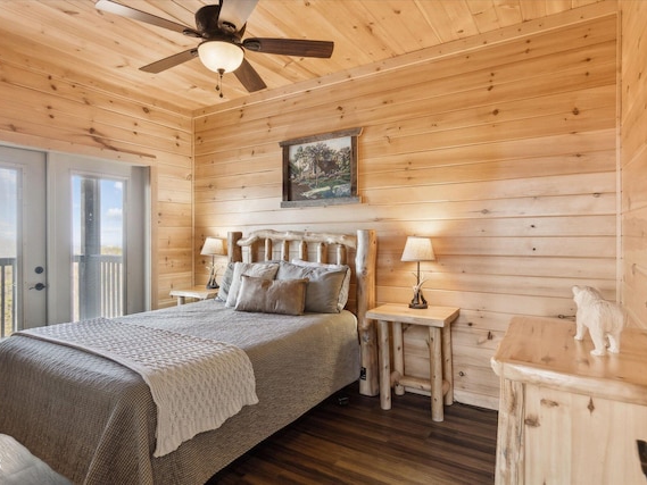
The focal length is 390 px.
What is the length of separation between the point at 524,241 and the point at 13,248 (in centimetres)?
397

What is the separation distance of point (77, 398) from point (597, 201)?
307cm

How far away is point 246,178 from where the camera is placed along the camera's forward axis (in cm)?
412

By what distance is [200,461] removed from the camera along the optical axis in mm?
1783

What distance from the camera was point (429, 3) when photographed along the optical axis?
2.51 metres

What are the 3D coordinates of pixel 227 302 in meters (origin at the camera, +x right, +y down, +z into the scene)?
(-0.81, 0.51, 3.31)

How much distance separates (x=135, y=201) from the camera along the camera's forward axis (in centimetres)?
406

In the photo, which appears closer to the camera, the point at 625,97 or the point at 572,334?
the point at 572,334

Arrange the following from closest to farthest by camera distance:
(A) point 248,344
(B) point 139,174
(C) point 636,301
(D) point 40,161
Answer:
(C) point 636,301 < (A) point 248,344 < (D) point 40,161 < (B) point 139,174

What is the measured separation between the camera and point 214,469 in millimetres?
1846

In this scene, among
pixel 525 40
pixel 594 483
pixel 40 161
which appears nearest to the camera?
pixel 594 483

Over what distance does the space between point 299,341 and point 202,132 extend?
301cm

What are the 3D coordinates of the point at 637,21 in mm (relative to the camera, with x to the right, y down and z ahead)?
(1462, -1034, 1864)

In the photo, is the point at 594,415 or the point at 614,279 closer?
the point at 594,415

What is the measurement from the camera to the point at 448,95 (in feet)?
9.94

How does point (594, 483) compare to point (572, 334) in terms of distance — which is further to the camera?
point (572, 334)

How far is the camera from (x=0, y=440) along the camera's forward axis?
2364 millimetres

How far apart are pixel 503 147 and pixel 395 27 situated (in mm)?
1145

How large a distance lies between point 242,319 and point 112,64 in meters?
2.51

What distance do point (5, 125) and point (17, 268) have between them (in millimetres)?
1147

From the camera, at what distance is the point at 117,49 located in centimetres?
309

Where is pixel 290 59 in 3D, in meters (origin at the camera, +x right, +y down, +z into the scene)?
(-0.28, -1.53, 3.26)

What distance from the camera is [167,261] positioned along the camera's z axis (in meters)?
4.28
